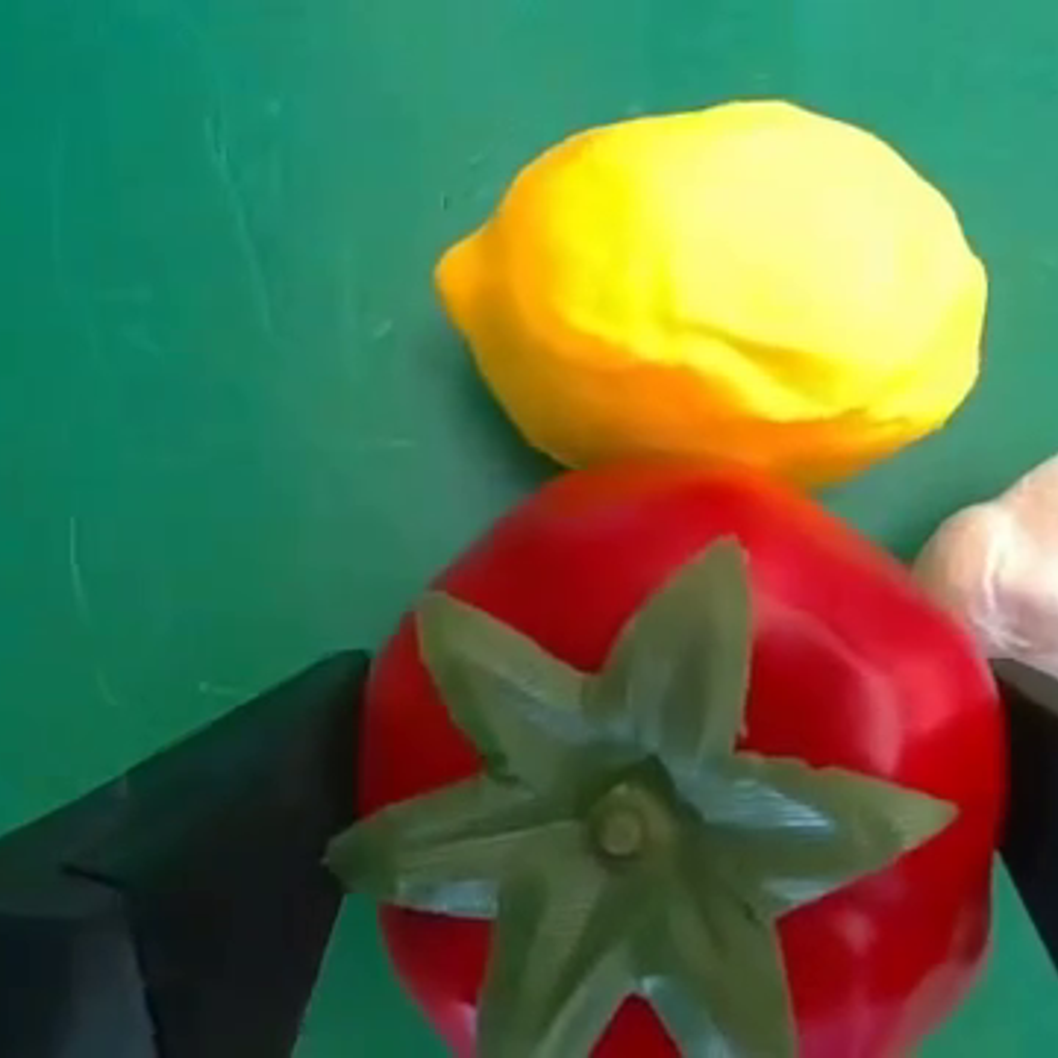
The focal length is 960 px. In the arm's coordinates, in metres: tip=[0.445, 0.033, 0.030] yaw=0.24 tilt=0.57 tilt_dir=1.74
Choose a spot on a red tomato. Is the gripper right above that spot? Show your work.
Red tomato: pixel (674, 780)
Going straight down, the gripper lands at: (684, 697)
Gap right in the picture ~ -0.006 m
Gap up in the picture ~ -0.008 m
Picture right, in the arm's axes = (cos(yaw), sin(yaw)) = (cos(0.24), sin(0.24)) = (0.971, 0.238)
Picture up, in the arm's axes = (-sin(yaw), cos(yaw)) = (-0.238, 0.971)
Move = gap right * picture right + gap up * picture up = -0.006 * (0.971, 0.238) + (-0.008) * (-0.238, 0.971) = (-0.004, -0.009) m
Target = tip + move = (0.445, 0.033) + (-0.004, -0.009) = (0.441, 0.024) m
Distance to move = sqrt((-0.004)**2 + (-0.009)**2) = 0.010 m
Lined up (within 0.02 m)? 0.010 < 0.02, so yes
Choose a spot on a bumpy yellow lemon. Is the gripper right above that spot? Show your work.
Bumpy yellow lemon: pixel (721, 280)
Going straight down, the gripper lands at: (684, 697)
Gap right in the picture ~ 0.003 m
Gap up in the picture ~ 0.045 m
Picture right, in the arm's axes = (cos(yaw), sin(yaw)) = (cos(0.24), sin(0.24)) = (0.971, 0.238)
Picture up, in the arm's axes = (-sin(yaw), cos(yaw)) = (-0.238, 0.971)
Move = gap right * picture right + gap up * picture up = 0.003 * (0.971, 0.238) + 0.045 * (-0.238, 0.971) = (-0.008, 0.044) m
Target = tip + move = (0.445, 0.033) + (-0.008, 0.044) = (0.437, 0.077) m
Distance to move = sqrt((-0.008)**2 + 0.044**2) = 0.045 m
Lined up (within 0.02 m)? 0.045 >= 0.02, so no
